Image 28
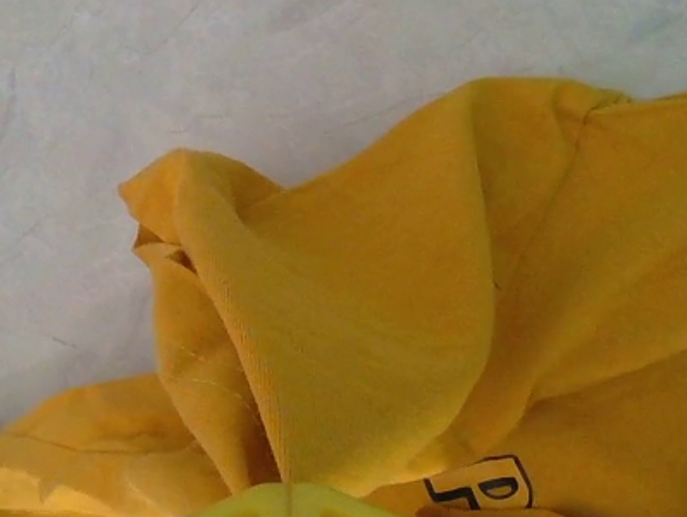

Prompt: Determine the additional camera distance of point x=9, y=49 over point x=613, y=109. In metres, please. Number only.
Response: 0.128

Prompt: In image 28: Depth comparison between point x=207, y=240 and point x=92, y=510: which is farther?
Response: point x=92, y=510

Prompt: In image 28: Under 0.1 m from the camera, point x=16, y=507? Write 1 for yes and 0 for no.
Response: 0

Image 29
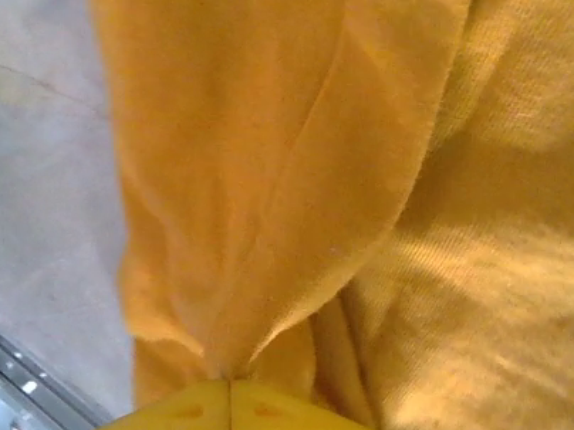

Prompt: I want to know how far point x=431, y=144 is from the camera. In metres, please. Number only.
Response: 0.098

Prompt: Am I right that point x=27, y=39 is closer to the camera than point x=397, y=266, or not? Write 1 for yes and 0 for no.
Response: 0

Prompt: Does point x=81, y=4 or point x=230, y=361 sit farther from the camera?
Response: point x=81, y=4

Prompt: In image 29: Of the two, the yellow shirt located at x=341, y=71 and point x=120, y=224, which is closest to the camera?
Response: yellow shirt located at x=341, y=71

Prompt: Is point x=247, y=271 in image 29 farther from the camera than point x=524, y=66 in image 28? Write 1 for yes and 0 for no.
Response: 0

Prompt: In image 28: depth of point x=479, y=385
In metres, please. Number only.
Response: 0.213

